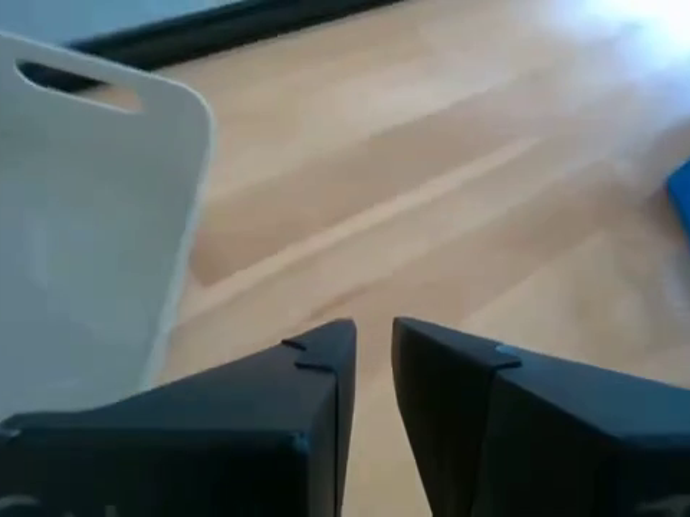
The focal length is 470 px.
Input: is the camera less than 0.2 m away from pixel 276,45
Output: No
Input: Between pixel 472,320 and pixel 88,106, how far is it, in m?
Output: approx 0.268 m
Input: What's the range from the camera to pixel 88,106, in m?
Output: About 0.239 m.
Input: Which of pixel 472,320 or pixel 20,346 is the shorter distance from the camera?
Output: That would be pixel 20,346.
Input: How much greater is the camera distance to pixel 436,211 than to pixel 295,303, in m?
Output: Something like 0.055 m.
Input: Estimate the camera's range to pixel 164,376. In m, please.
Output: The camera is 0.251 m from pixel 164,376.
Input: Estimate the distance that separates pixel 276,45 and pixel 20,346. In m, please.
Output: My estimate is 0.259 m.
